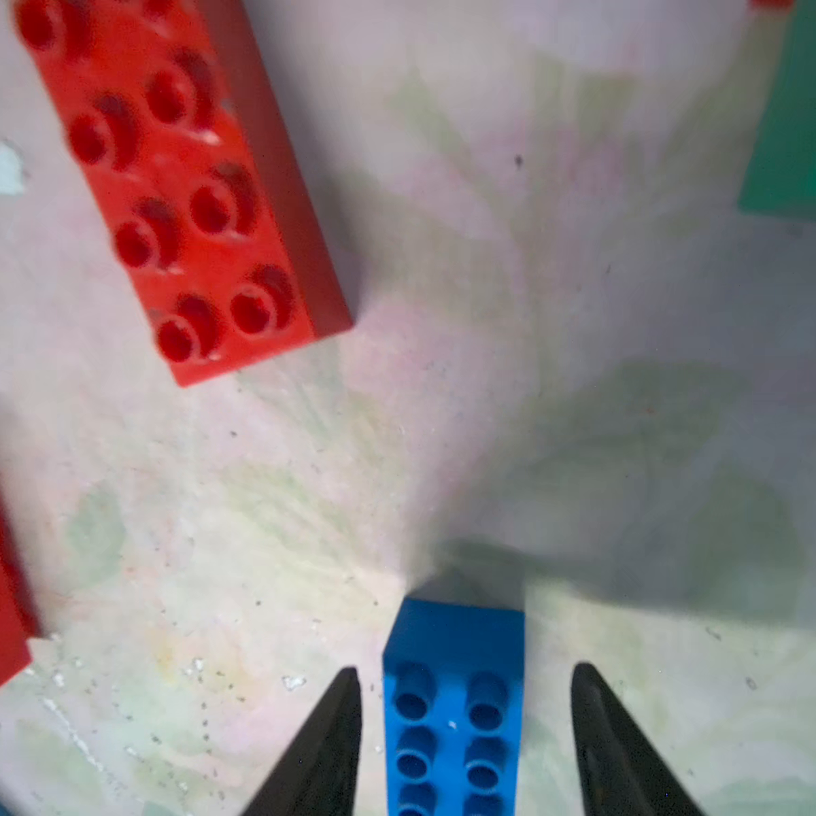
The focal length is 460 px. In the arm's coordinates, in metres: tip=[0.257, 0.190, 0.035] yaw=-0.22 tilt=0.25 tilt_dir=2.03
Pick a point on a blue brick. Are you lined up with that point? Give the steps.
Blue brick: at (453, 706)
Going straight down, the gripper lands at: (460, 673)
Offset right in the picture ~ -0.001 m
Offset up in the picture ~ -0.007 m
Picture right, in the arm's axes = (cos(yaw), sin(yaw)) = (cos(-0.22), sin(-0.22)) = (0.976, -0.218)
Picture up, in the arm's axes = (-sin(yaw), cos(yaw)) = (0.218, 0.976)
Move = offset right * picture right + offset up * picture up = -0.001 * (0.976, -0.218) + (-0.007) * (0.218, 0.976) = (-0.003, -0.007) m
Goal = tip + move = (0.257, 0.190) + (-0.003, -0.007) = (0.254, 0.183) m
Length of the move = sqrt((-0.003)**2 + (-0.007)**2) = 0.008 m
Lined up (within 0.02 m)? 0.008 < 0.02, so yes
